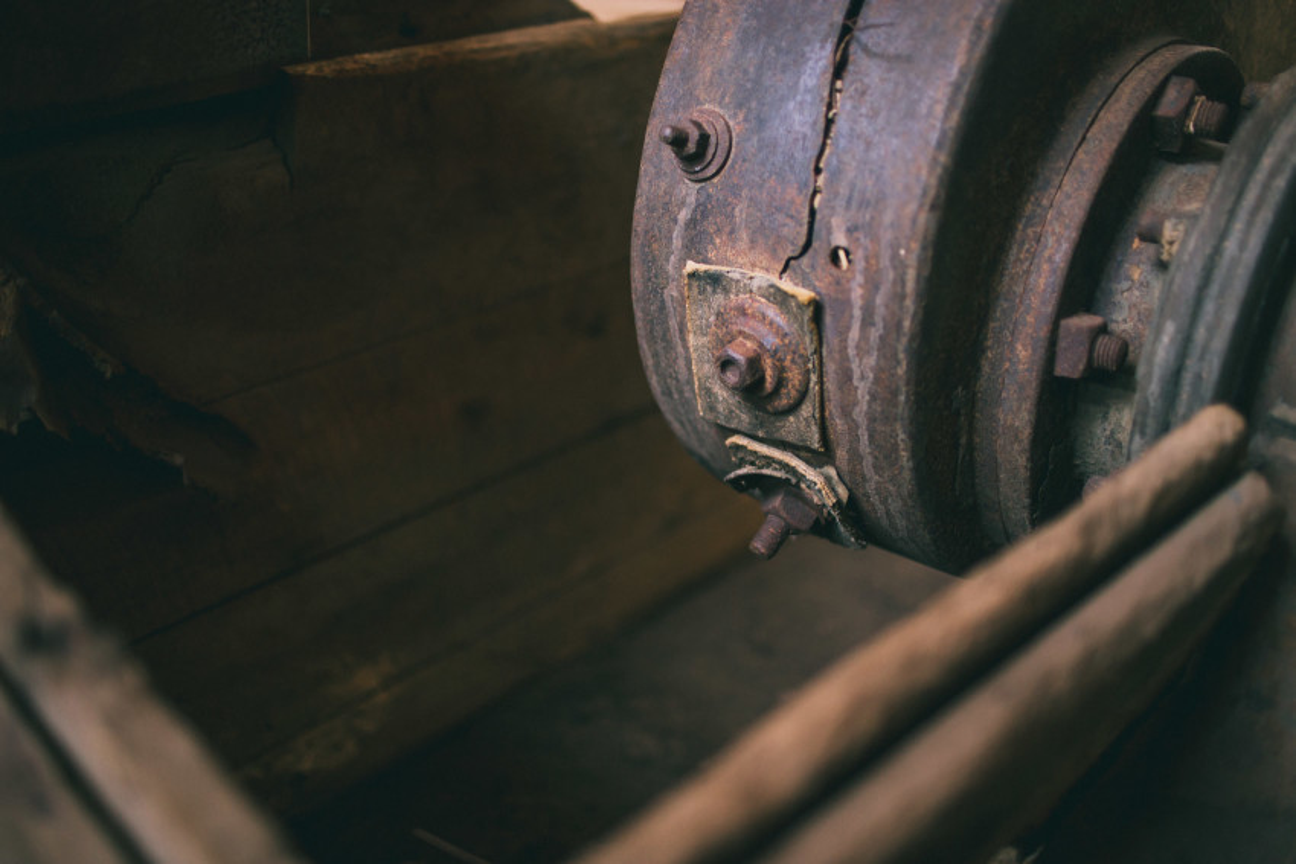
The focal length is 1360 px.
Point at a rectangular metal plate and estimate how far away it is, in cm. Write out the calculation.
Location: (712, 337)
Endpoints: (709, 265), (796, 445)
Apparent span = √((796 - 709)² + (445 - 265)²) = 200 px
Real span ≈ 8.5 cm
Depth = focal length · real span / apparent span = 1360 · 8.5 / 200 = 57.8 cm
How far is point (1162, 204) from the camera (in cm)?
56.1
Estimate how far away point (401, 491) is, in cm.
80.4
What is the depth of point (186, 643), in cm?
72.8
